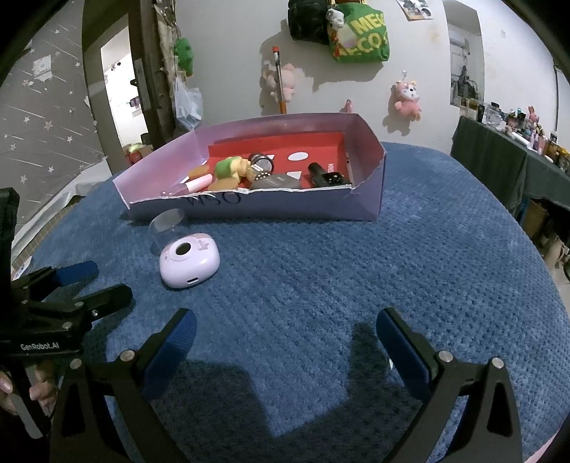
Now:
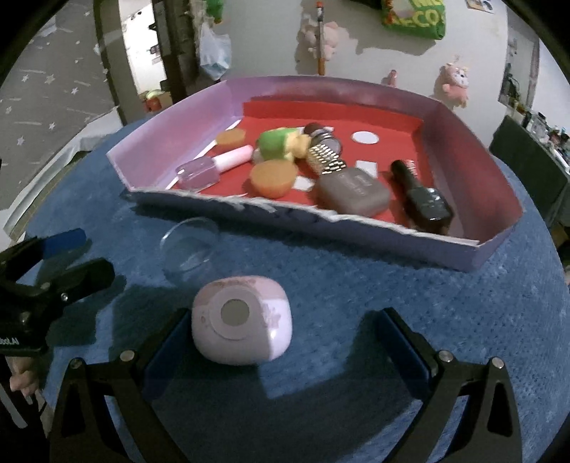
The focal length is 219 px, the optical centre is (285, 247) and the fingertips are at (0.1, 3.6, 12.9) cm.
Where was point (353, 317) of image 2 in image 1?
[267, 253]
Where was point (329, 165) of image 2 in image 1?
[259, 175]
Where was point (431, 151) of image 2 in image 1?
[355, 157]
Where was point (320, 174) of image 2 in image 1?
[253, 181]
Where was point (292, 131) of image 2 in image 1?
[236, 158]
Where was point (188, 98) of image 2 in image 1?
[166, 145]
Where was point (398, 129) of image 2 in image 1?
[326, 144]
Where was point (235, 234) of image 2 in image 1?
[198, 224]
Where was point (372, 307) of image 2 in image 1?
[281, 247]
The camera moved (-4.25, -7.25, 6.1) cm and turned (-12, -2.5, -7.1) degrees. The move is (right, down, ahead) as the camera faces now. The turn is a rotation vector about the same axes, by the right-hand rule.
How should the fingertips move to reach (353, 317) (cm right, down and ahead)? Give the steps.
In image 1: (267, 253)
Lens distortion: small
With the camera's turn undone = (267, 253) rotated by (12, 2.5, 7.1) degrees = (279, 205)
Parallax in y = 205 - 317 = -112 px
Pixels from centre = 205 - 247 = -42 px
Depth = (focal length · move down - pixels from centre · move ahead) / parallax = (219 · (-7.25) - (-42) · 6.1) / (-112) = (-1587.75 - (-256.2)) / (-112) = -1331.55 / (-112) = 11.9 cm
Right of the camera ≈ 4.0 cm
Down from the camera ≈ 4.1 cm
Offset = (right, down, depth) - fingertips = (4.0, 4.1, 11.9) - (0.1, 3.6, 12.9) = (3.9, 0.5, -1.0) cm
If I closed now, would that point be between the fingertips? maybe
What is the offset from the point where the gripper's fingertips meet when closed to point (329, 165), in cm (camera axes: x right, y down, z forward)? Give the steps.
In image 1: (259, 175)
Lens distortion: too large to triangulate
Depth ≈ 16.8 cm
Right of the camera ≈ 3.6 cm
Down from the camera ≈ -6.7 cm
Offset = (right, down, depth) - fingertips = (3.6, -6.7, 16.8) - (0.1, 3.6, 12.9) = (3.5, -10.3, 3.9) cm
If I closed now, would that point be between the fingertips? no
